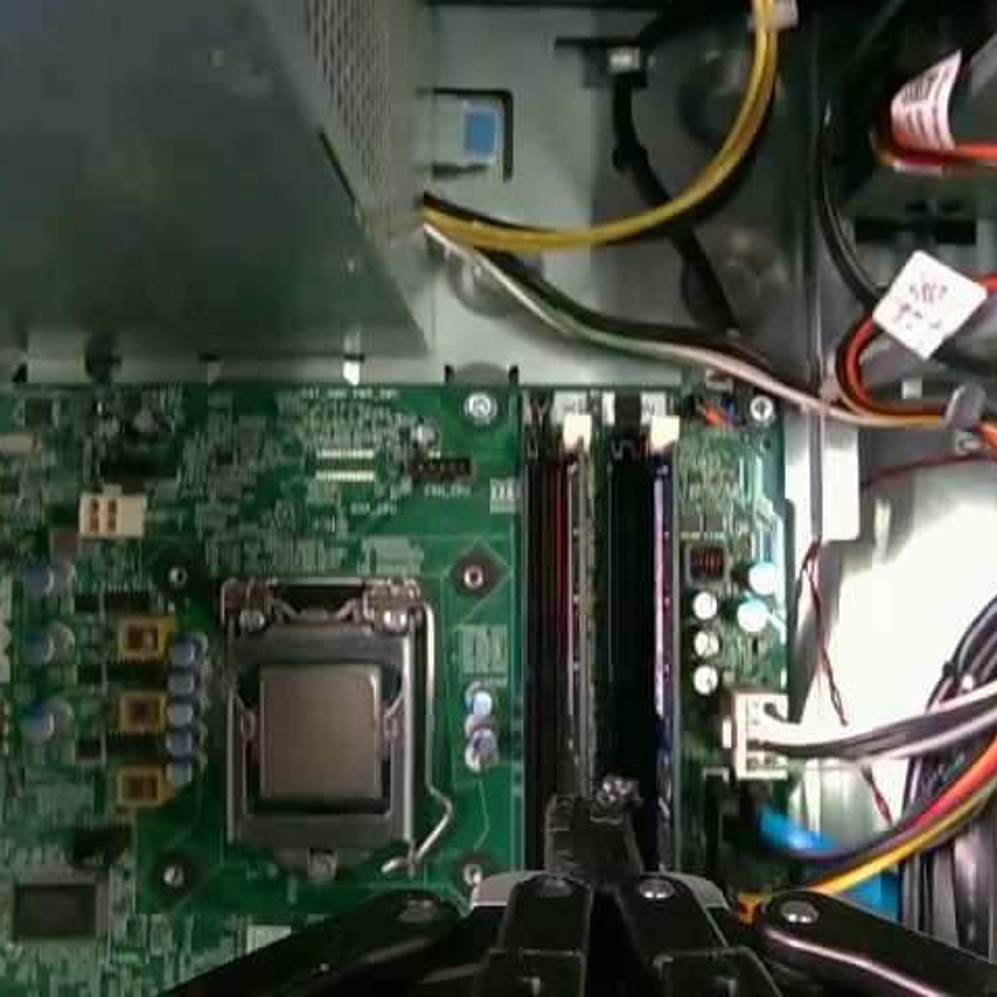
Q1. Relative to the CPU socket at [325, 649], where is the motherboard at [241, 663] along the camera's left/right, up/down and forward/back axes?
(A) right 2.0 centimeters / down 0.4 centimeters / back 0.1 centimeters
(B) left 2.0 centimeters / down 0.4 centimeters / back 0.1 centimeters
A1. B

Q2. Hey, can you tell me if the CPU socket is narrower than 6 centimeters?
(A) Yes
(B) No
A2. A

